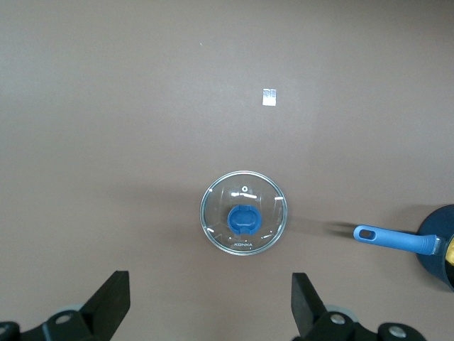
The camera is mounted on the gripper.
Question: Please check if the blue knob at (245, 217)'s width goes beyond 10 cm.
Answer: No

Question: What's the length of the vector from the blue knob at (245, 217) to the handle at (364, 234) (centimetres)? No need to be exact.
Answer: 21 cm

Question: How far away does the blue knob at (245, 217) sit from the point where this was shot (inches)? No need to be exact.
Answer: 20 in

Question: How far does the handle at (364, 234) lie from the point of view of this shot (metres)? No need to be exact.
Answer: 0.47 m

